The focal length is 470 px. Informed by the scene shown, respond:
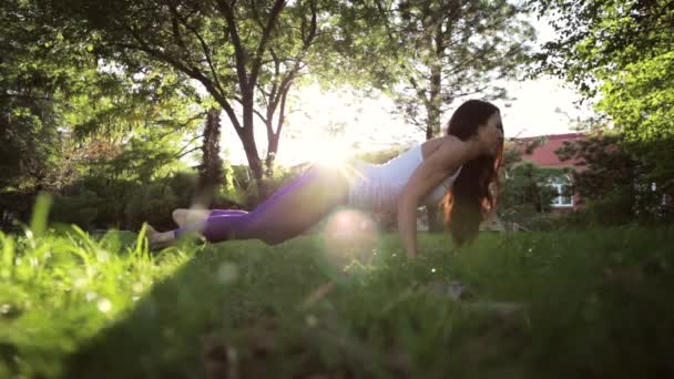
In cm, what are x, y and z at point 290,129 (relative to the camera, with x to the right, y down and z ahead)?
(-227, -298, 2306)

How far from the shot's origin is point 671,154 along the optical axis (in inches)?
283

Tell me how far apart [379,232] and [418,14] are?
7.50m

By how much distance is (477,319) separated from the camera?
3.37ft

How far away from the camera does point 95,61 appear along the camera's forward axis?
534 inches

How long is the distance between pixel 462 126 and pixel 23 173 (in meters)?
16.9

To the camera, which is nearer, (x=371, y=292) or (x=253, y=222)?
(x=371, y=292)

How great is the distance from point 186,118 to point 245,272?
19153 mm

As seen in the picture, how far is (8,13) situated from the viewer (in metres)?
12.7

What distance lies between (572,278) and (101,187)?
25.2 meters

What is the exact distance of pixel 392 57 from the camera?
48.8 feet

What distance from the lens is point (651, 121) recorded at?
26.6 feet

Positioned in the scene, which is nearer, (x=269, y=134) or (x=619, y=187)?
(x=619, y=187)

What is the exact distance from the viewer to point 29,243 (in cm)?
207

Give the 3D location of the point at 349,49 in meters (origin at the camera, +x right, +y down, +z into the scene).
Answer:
(0.42, -4.58, 15.27)

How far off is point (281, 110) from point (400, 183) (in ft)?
52.4

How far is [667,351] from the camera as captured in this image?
694 mm

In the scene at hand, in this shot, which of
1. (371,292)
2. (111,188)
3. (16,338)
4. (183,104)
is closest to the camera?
(16,338)

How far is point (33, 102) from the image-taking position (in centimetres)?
2047

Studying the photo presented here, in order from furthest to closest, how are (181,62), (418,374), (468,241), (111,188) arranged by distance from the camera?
1. (111,188)
2. (181,62)
3. (468,241)
4. (418,374)

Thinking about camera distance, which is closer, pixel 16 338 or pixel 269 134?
pixel 16 338

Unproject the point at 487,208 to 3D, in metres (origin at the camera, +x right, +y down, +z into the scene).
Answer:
(1.50, 0.19, 4.69)

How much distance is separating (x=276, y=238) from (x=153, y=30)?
37.6 feet
